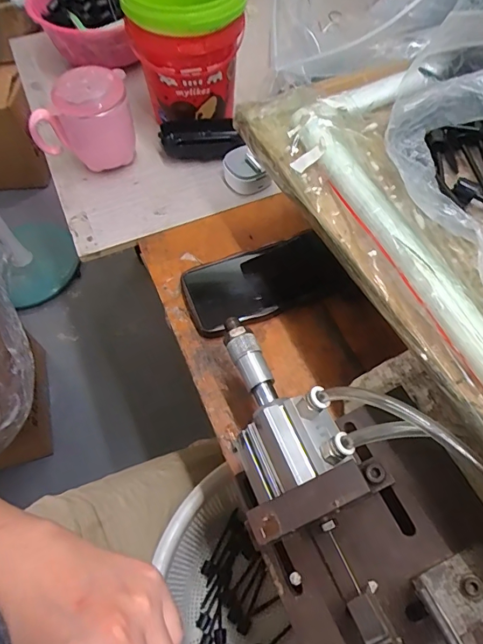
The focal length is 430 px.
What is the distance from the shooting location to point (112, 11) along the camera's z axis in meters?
0.569

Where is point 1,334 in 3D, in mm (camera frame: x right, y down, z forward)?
(-480, 24, 866)

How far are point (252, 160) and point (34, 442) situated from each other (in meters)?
0.890

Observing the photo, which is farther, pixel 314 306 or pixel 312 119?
pixel 314 306

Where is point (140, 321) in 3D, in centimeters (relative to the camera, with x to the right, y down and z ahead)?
(-28.5, -0.2, 122.2)

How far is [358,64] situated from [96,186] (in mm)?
322

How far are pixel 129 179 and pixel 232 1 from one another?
0.723ft

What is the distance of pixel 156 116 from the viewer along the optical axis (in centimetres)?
56.9

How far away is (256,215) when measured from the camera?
0.492m

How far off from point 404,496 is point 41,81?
0.756 meters

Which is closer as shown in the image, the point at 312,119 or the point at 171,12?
the point at 312,119

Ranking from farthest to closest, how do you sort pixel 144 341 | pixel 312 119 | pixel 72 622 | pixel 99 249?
pixel 144 341 → pixel 99 249 → pixel 312 119 → pixel 72 622

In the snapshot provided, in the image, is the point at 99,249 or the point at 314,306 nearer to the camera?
the point at 314,306

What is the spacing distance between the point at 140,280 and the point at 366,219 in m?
1.043

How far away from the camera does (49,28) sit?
56.4 centimetres

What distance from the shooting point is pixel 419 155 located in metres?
0.299

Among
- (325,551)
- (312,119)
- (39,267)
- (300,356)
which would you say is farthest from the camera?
(39,267)

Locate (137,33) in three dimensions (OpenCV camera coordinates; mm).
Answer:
(-118, -328, 485)

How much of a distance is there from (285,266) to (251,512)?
0.837ft

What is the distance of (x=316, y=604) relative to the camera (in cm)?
28.4

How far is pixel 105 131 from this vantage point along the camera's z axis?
1.509 feet

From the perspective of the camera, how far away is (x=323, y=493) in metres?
0.242

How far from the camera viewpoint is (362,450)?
11.65 inches
